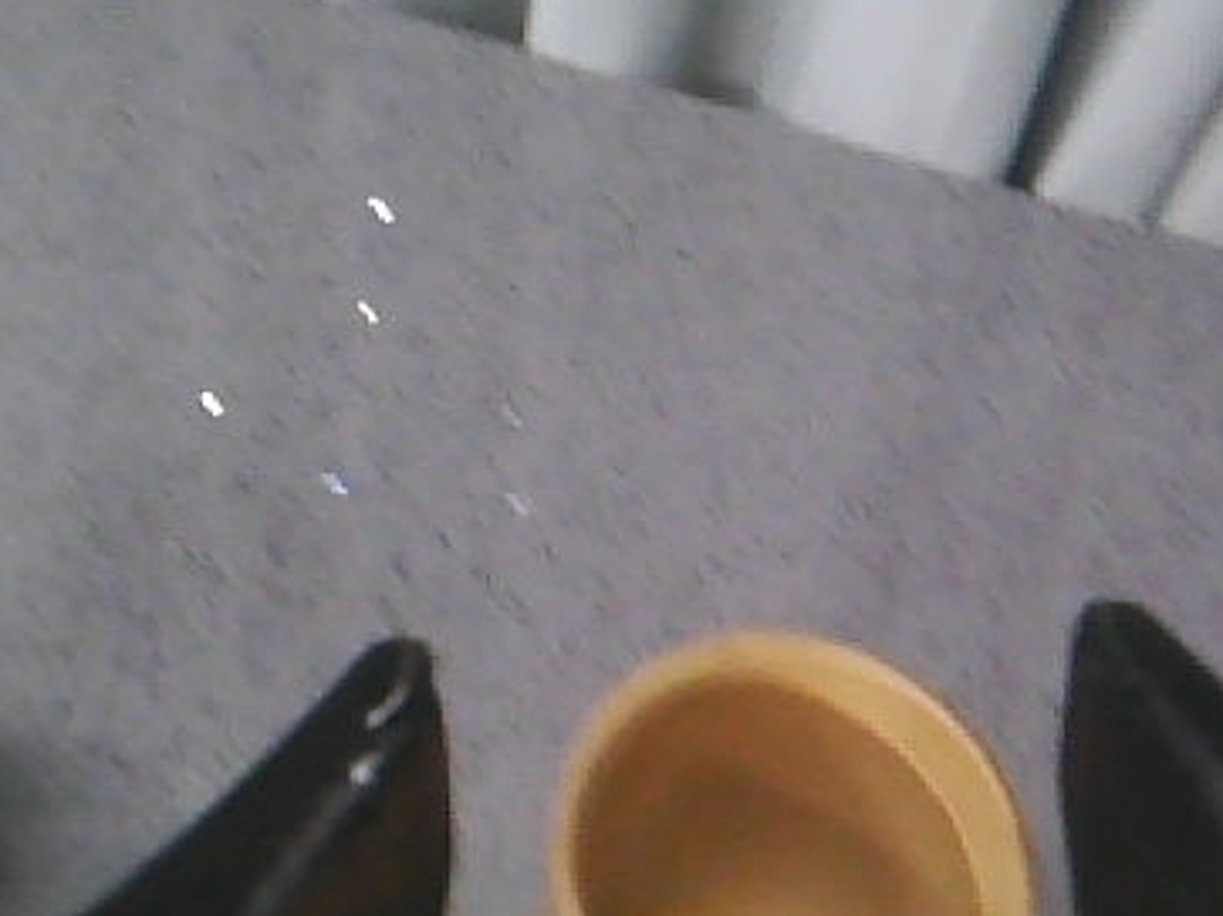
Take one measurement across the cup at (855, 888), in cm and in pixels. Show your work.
Physical span ≈ 7.9 cm
Edges: (548, 888), (1032, 888)
Apparent span = 1032 - 548 = 484 px
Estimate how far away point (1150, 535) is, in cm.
49.8
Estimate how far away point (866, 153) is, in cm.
60.3
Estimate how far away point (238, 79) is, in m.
0.581
